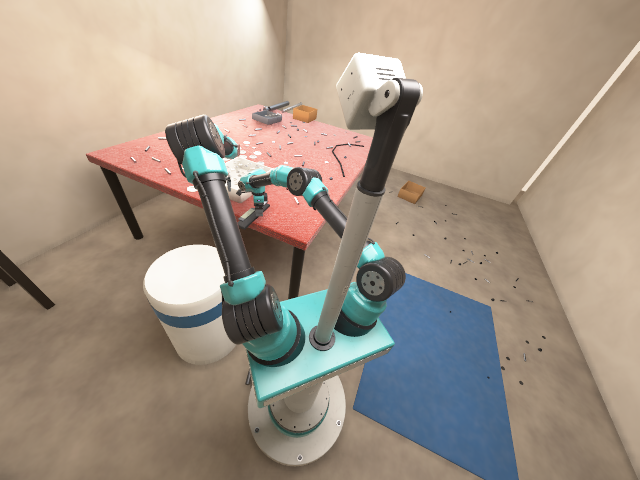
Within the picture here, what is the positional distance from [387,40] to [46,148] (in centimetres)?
369.9

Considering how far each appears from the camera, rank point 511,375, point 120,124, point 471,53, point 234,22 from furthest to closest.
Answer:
point 471,53
point 234,22
point 120,124
point 511,375

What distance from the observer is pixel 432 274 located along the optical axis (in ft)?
7.602

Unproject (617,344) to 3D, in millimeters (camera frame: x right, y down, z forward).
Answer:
(2084, 732, 1702)

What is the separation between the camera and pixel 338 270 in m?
0.564

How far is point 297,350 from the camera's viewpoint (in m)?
0.745

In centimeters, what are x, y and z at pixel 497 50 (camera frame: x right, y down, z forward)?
(206.8, -220.8, 283.1)

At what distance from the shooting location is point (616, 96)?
102.99 inches

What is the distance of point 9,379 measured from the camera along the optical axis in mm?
1264

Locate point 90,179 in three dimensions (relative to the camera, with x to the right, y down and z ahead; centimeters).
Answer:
(-185.5, -48.9, 196.4)

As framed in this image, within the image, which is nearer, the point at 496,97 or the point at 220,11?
the point at 220,11

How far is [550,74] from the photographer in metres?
2.777

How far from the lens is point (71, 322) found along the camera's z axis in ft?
4.972

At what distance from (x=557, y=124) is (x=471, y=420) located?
3.568 metres

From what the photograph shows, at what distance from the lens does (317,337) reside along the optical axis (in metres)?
0.783

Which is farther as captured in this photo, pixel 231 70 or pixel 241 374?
pixel 231 70

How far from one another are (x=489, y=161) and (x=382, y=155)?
4.009 meters

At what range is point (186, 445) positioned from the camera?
46.38 inches

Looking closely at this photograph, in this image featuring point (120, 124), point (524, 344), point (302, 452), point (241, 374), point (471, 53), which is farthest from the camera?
point (471, 53)

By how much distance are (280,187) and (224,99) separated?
81.58 inches

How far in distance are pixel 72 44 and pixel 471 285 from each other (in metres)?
3.562

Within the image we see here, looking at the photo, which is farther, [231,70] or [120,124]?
[231,70]

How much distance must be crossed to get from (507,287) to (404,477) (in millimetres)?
1927
